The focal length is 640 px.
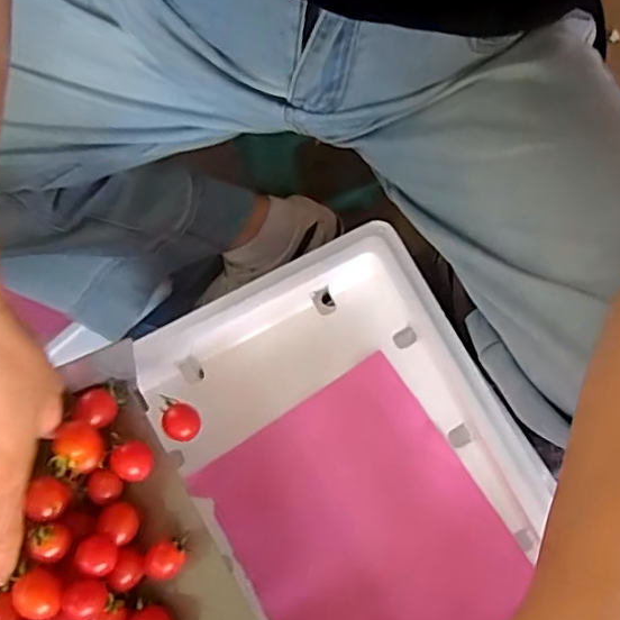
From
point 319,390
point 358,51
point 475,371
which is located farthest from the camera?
point 319,390

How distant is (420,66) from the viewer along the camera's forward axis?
0.421 metres

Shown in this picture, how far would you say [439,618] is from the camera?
17.15 inches

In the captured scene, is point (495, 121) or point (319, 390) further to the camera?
point (319, 390)

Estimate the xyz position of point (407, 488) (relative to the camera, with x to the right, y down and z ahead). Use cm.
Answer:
(7.4, 13.6, 47.1)

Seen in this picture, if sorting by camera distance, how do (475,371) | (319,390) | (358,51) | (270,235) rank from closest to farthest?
(358,51) < (475,371) < (319,390) < (270,235)

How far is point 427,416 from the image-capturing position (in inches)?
19.18

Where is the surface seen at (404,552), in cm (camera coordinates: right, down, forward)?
(7.1, 17.9, 45.5)

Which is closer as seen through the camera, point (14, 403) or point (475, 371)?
point (14, 403)

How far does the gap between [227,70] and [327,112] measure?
7.7 cm

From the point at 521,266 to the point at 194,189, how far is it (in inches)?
14.83

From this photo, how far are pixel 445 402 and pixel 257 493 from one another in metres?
0.161

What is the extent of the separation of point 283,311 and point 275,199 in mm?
215

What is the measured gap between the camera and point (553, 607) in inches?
10.38

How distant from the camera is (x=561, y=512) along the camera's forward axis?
28.4cm

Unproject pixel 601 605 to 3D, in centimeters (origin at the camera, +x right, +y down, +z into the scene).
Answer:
(12.5, 12.7, 25.4)

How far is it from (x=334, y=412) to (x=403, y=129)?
0.220 metres

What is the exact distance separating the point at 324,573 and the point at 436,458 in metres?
0.119

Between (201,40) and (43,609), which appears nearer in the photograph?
(43,609)

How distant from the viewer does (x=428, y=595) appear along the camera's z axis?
0.442 m

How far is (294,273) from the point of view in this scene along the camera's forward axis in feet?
1.591

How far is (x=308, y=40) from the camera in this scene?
40.4cm

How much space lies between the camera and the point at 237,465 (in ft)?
1.621
